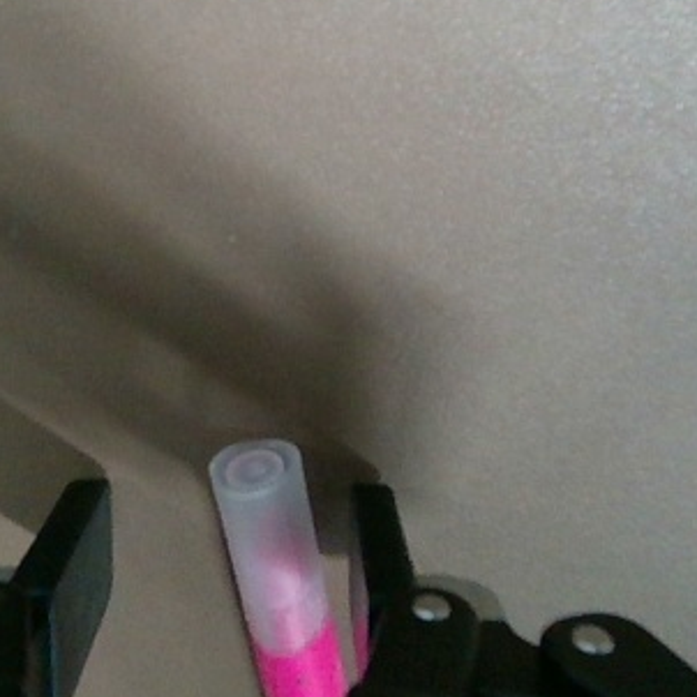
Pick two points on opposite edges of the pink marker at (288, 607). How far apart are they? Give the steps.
Physical size ≈ 1.4 cm
Endpoints: (246, 616), (325, 600)
Size in pixels = √((325 − 246)² + (616 − 600)²) = 81 px
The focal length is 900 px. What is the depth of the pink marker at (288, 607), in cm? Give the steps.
Depth = focal length × physical size / size in pixels = 900 × 1.4 / 81 = 15.6 cm
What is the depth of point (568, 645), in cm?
10.8
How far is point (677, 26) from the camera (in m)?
0.122
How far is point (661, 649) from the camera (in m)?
0.107
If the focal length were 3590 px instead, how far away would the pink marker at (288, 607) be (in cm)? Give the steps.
Depth = focal length × physical size / size in pixels = 3590 × 1.4 / 81 = 62.0 cm
